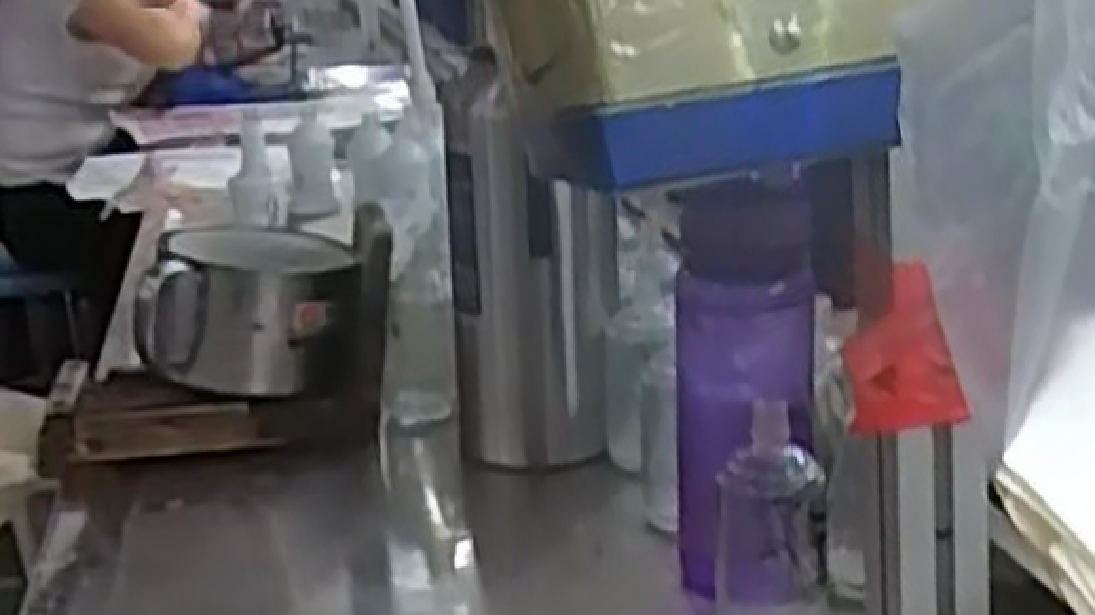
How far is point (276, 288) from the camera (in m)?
1.00
